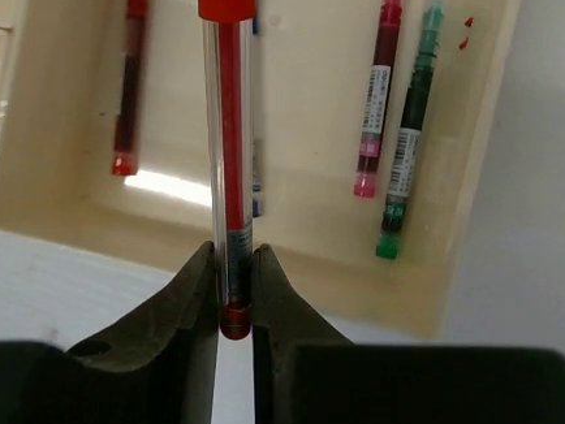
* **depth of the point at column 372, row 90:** 22.8 cm.
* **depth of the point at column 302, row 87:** 23.4 cm.
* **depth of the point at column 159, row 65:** 23.7 cm.
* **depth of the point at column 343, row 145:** 23.4 cm.
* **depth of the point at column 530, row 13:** 22.9 cm.
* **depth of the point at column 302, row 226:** 23.9 cm.
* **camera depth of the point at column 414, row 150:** 22.6 cm.
